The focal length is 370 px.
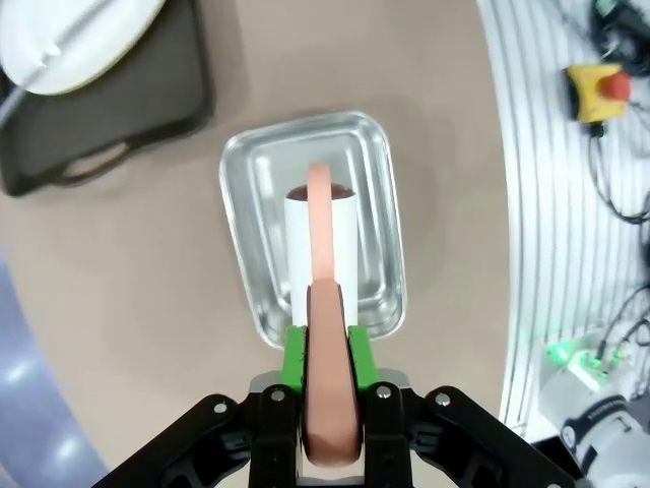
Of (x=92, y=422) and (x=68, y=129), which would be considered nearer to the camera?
(x=68, y=129)

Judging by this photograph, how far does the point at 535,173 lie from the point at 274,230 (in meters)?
0.376

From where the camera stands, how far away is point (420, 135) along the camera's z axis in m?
0.308

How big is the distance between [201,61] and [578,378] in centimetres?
68.9

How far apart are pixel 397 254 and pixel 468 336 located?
0.152 m

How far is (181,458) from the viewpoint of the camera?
3.24 inches

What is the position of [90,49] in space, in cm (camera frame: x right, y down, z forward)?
(-22.7, -19.4, 27.0)

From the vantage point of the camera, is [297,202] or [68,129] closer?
[297,202]

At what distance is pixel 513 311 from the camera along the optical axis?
0.514m

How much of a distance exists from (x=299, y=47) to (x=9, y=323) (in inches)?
20.36

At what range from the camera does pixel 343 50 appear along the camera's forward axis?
288 millimetres

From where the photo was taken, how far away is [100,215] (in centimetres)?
33.4

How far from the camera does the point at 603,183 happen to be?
0.450 metres

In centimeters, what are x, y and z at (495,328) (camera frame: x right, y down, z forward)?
(18.3, 8.5, 36.2)

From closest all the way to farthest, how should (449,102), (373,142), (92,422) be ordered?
1. (373,142)
2. (449,102)
3. (92,422)

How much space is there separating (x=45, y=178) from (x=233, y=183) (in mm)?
237

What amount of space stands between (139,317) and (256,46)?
0.301 metres

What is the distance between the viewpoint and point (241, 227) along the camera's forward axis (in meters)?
0.285

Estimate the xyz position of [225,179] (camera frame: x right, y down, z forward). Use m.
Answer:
(-0.073, -0.052, 0.266)

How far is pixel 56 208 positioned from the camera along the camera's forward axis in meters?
0.333

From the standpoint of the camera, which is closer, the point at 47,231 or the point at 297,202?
the point at 297,202

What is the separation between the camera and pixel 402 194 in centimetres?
32.4

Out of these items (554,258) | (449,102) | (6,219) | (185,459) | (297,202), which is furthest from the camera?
(554,258)
